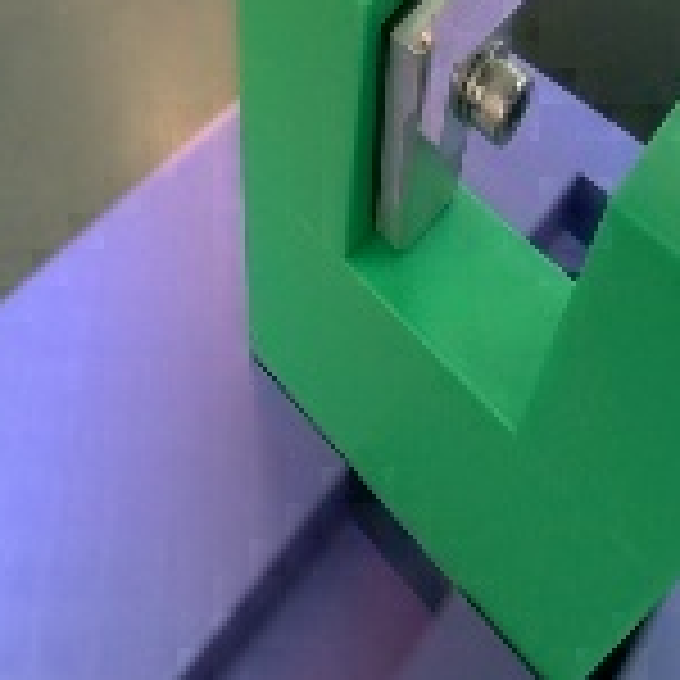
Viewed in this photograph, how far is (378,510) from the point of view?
195 mm

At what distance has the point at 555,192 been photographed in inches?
8.81

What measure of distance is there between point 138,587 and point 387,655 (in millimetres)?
63

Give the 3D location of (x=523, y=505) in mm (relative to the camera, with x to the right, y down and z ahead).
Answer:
(35, 24, 138)

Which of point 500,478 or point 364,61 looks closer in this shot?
point 364,61

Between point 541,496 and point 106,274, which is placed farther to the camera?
point 106,274

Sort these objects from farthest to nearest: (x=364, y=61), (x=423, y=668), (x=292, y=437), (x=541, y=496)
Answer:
(x=292, y=437) → (x=423, y=668) → (x=541, y=496) → (x=364, y=61)

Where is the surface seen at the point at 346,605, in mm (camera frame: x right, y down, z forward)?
(2, 51, 185)

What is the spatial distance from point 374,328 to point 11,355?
107 millimetres

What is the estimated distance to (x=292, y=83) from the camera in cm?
12.6

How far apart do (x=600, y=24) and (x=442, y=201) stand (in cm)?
20.7

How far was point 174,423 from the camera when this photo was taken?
0.183 m

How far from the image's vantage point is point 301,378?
0.179m

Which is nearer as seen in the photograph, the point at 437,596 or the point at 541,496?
the point at 541,496

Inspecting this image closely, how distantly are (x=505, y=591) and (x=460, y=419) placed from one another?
0.122 ft

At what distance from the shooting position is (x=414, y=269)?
14.3 cm

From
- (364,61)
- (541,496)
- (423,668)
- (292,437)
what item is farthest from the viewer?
(292,437)

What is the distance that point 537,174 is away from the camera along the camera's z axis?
227mm

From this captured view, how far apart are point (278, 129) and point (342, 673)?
10.2 centimetres

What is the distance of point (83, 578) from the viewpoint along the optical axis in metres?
0.165

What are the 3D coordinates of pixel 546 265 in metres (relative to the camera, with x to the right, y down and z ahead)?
(0.042, -0.012, 0.146)

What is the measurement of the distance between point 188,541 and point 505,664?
0.075 metres

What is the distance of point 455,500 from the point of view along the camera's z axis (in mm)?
156
